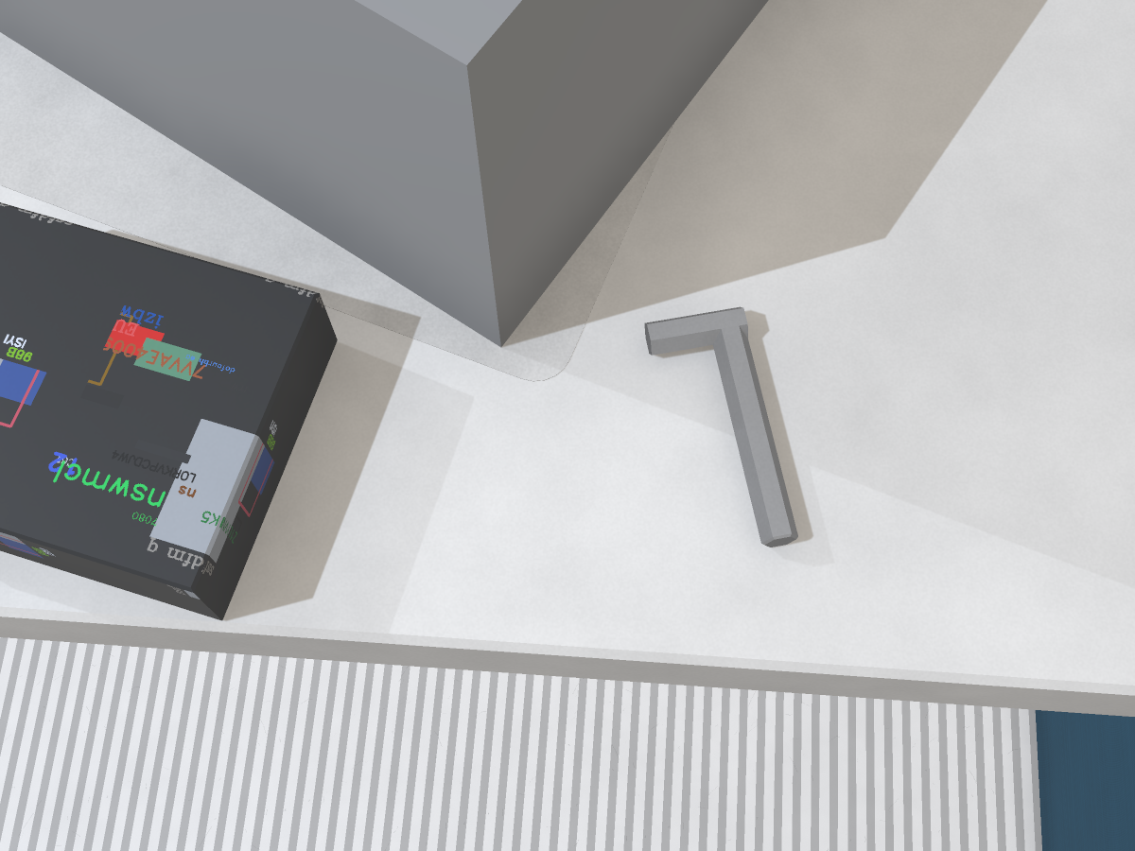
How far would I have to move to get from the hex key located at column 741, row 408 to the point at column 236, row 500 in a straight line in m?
0.123 metres

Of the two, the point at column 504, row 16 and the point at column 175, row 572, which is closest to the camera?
the point at column 504, row 16

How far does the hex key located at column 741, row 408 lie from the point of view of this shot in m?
0.342 metres

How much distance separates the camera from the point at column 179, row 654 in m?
1.282 metres

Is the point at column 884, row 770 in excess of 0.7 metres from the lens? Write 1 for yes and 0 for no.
1

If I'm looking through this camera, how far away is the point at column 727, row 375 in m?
0.347 metres

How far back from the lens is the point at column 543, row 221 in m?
0.330 metres

